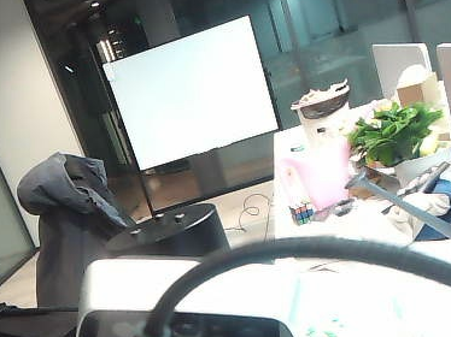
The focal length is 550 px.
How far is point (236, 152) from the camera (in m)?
5.223
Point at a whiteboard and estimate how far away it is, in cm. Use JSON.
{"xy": [191, 95], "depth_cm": 438.0}
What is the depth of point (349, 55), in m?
5.198
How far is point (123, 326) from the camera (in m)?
0.181
